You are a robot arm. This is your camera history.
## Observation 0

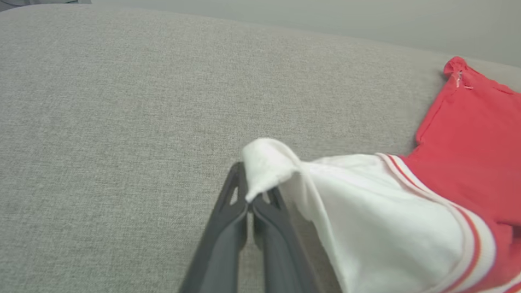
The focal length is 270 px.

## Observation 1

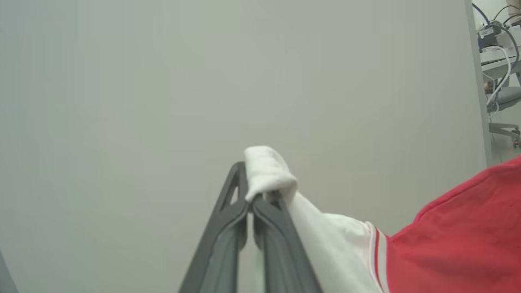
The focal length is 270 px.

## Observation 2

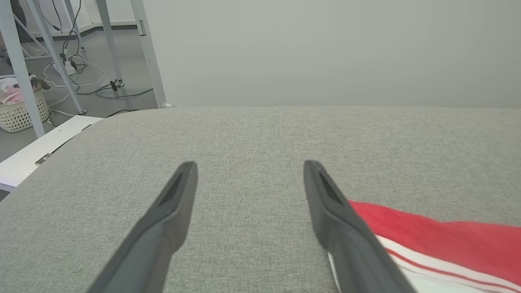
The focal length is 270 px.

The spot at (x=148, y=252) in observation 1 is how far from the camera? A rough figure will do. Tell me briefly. About 21 inches.
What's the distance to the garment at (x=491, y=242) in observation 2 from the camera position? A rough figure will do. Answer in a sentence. That's 8 inches.
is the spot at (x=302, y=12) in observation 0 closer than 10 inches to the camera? No.
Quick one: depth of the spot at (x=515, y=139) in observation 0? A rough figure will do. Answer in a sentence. I'd estimate 11 inches.
